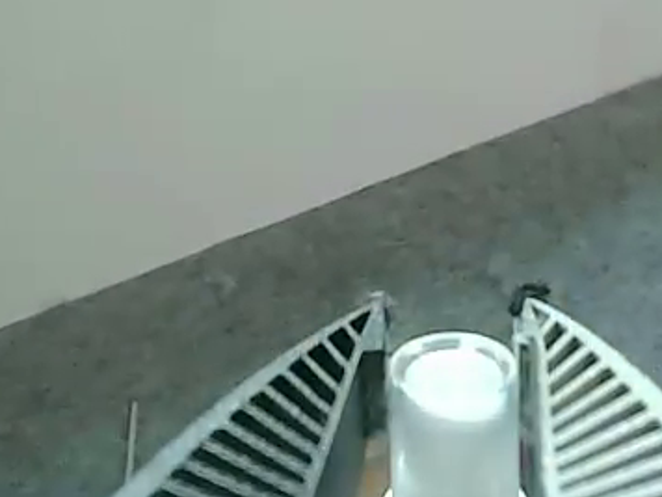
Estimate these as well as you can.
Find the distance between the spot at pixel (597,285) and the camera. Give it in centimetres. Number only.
48.3
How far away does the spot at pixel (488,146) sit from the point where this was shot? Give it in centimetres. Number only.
58.4
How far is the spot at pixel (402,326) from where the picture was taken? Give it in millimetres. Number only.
480
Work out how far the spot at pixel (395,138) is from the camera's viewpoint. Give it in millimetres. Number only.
551
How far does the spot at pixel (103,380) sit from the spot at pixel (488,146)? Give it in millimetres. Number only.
293
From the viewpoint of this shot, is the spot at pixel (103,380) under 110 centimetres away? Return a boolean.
True
